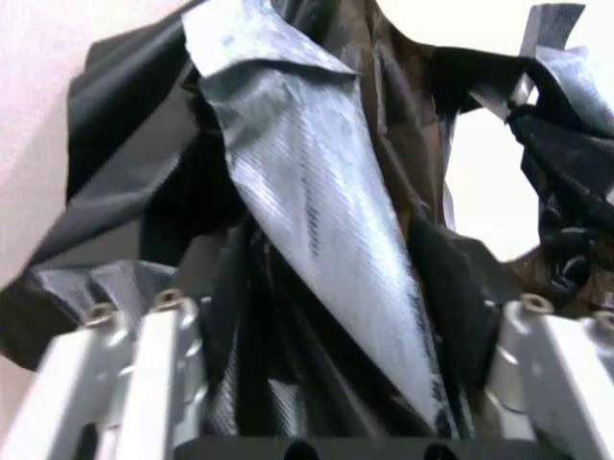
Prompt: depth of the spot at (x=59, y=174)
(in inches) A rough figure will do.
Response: about 9 in

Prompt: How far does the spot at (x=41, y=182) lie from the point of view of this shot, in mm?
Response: about 214 mm

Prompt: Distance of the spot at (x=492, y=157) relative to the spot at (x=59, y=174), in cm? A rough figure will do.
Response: about 53 cm

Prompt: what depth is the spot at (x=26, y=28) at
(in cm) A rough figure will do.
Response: about 19 cm

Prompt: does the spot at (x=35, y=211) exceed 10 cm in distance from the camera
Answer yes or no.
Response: yes

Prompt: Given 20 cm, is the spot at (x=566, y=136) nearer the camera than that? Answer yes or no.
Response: yes

